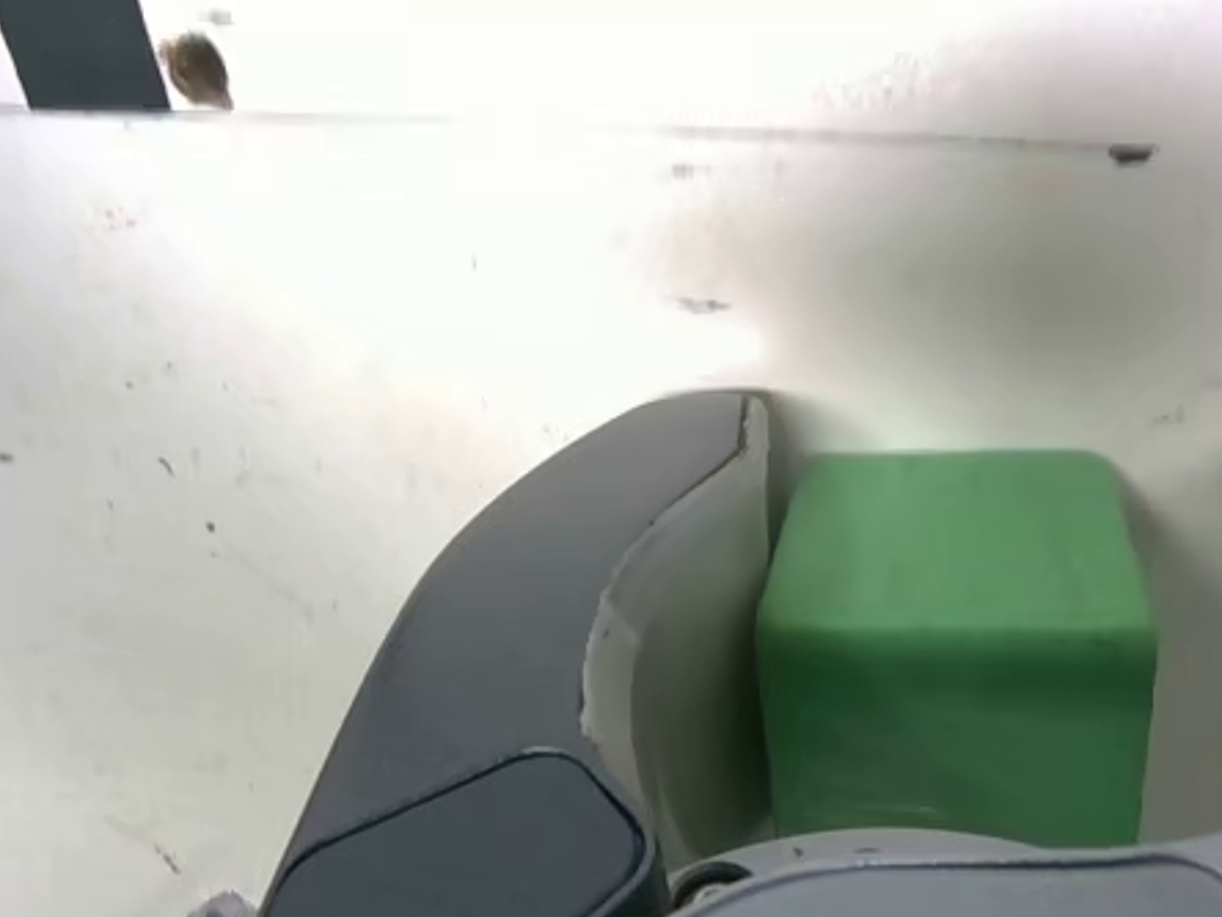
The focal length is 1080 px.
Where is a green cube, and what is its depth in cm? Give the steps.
Pixel: (959, 643)
Endpoints: (758, 649), (1157, 649)
Span in the image = 1157 - 758 = 399 px
True span ≈ 4.0 cm
Distance = focal length * true span / span in the image = 1080 * 4.0 / 399 = 10.8 cm
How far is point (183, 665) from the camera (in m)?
0.180
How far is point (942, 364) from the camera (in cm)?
13.4
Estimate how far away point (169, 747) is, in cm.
19.1
